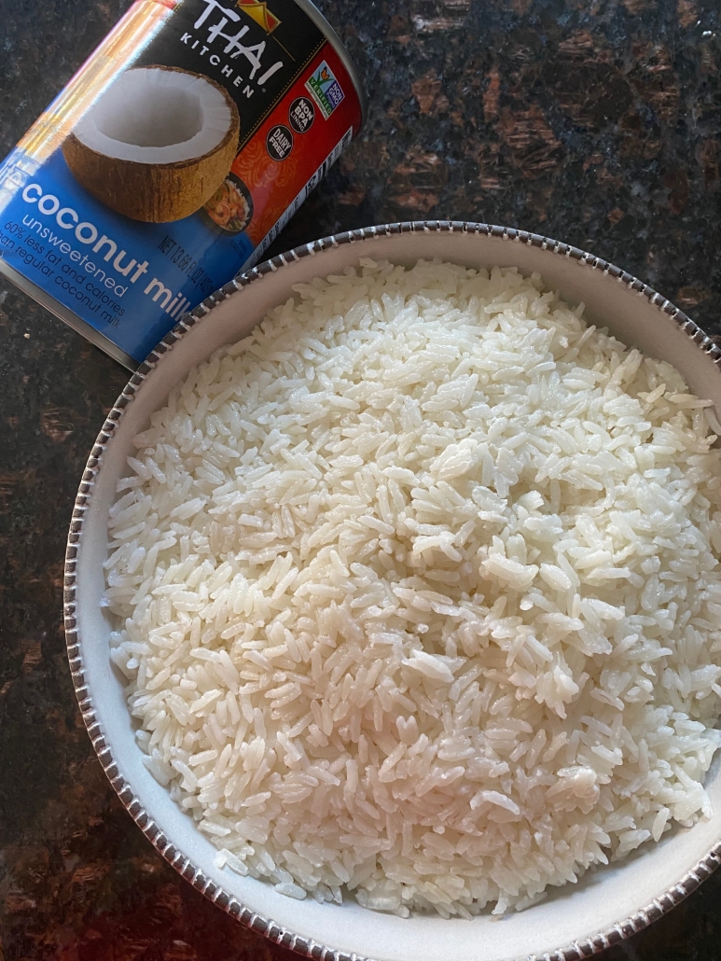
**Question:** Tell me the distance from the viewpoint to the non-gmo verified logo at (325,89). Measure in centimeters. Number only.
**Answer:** 33.4

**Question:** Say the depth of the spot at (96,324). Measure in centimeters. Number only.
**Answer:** 32.9

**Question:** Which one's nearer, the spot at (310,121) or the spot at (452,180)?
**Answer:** spot at (310,121)

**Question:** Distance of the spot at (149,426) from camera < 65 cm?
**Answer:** yes

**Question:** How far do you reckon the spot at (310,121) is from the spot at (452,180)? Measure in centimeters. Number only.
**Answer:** 7.8

